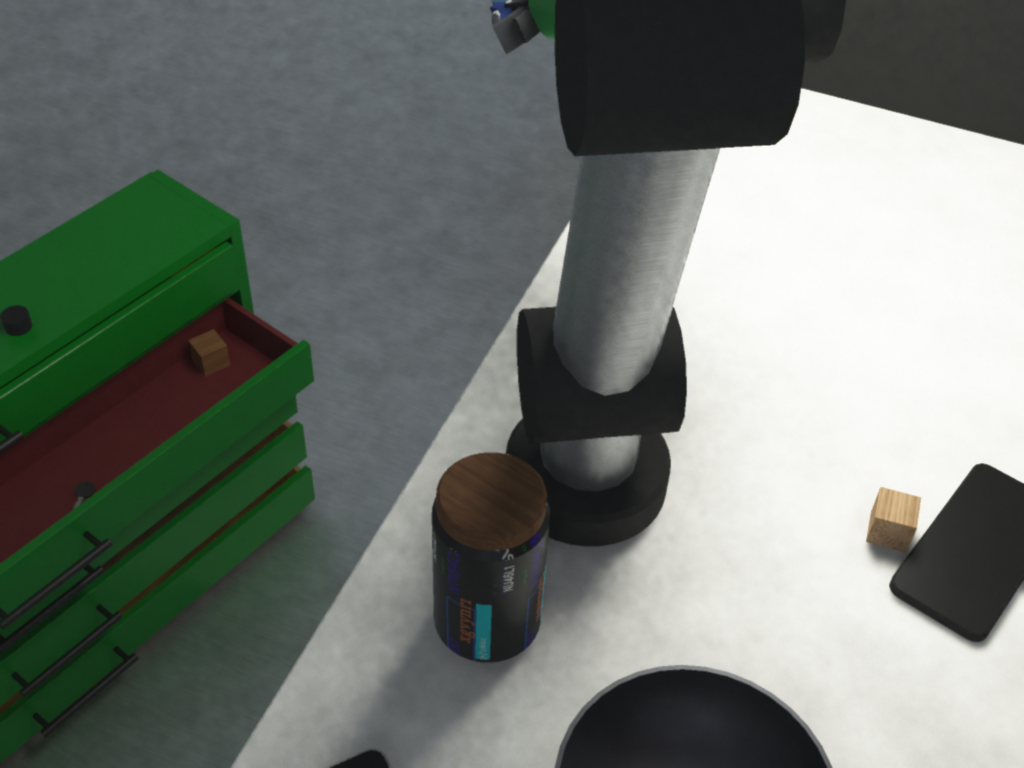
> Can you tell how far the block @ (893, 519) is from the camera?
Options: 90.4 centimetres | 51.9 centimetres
90.4 centimetres
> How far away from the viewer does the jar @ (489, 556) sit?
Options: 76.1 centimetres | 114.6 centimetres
76.1 centimetres
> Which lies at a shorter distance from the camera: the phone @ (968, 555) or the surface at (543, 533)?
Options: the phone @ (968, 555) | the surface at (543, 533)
the surface at (543, 533)
